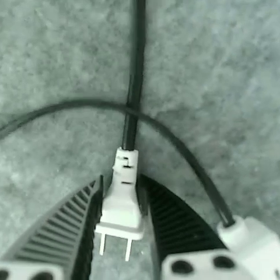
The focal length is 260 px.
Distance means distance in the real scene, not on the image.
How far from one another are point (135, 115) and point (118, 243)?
0.062 meters

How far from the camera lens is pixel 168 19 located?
0.087 m

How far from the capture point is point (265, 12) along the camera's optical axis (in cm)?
8.6

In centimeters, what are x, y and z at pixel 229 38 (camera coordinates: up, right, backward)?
(3.4, 2.9, -8.9)

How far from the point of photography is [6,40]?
0.090m

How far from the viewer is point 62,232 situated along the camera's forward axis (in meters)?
0.087

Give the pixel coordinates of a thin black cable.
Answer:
(69, 106)

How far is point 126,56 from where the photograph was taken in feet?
0.299

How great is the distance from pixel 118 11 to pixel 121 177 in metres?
0.059

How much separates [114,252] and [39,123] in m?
0.068

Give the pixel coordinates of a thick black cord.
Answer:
(135, 59)

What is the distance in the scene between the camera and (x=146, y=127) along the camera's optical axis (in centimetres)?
10.1

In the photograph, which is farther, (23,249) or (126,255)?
(126,255)

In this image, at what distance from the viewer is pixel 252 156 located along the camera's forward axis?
105mm

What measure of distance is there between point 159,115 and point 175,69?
1.8 cm

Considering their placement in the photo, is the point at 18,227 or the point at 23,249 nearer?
the point at 23,249

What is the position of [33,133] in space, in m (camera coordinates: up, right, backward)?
(0.002, -0.041, -0.102)

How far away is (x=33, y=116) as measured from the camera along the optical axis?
0.099m

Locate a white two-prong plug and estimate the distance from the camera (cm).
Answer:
(121,210), 10.6 cm
